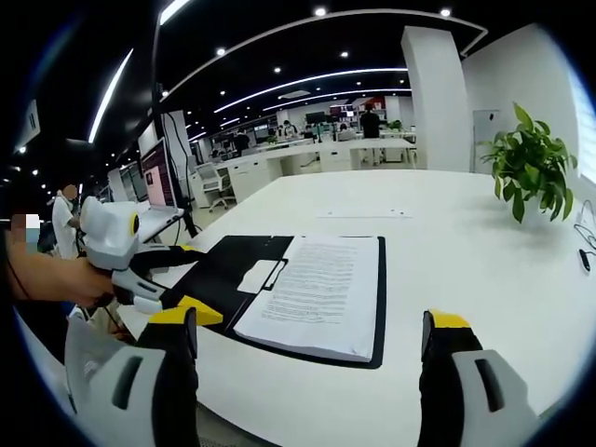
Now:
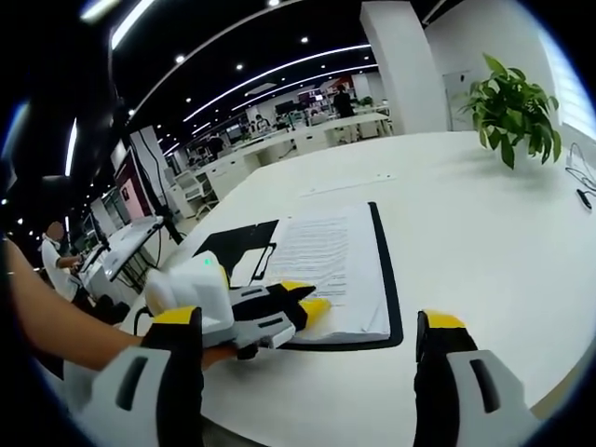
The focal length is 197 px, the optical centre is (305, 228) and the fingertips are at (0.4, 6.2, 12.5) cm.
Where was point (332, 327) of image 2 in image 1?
[325, 344]
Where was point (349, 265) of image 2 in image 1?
[350, 292]
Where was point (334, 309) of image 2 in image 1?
[330, 329]
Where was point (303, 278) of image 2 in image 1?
[307, 296]
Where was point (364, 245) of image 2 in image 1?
[366, 276]
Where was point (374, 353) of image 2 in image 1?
[357, 371]
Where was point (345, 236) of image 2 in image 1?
[351, 265]
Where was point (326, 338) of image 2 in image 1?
[319, 352]
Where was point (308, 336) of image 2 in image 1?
[304, 347]
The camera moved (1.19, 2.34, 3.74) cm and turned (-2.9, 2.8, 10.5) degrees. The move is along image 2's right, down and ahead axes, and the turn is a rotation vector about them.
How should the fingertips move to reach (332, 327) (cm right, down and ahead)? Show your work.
Match in image 1: (325, 344)
Lens distortion: too large to triangulate
Depth by eye ≈ 20.5 cm
Right of the camera ≈ 3.0 cm
Down from the camera ≈ 11.4 cm
Offset = (right, down, depth) - fingertips = (3.0, 11.4, 20.5) - (0.4, 6.2, 12.5) = (2.6, 5.2, 8.0) cm
Between the fingers? no
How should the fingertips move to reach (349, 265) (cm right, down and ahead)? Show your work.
Match in image 1: (350, 292)
Lens distortion: small
Corrected for the turn = (350, 292) rotated by (2.9, -2.8, -10.5) degrees = (349, 272)
Shift in y = 272 - 265 = 7 px, too small to triangulate
Depth by eye ≈ 27.9 cm
Right of the camera ≈ 6.4 cm
Down from the camera ≈ 5.5 cm
Offset = (right, down, depth) - fingertips = (6.4, 5.5, 27.9) - (0.4, 6.2, 12.5) = (6.0, -0.7, 15.4) cm
Between the fingers? no
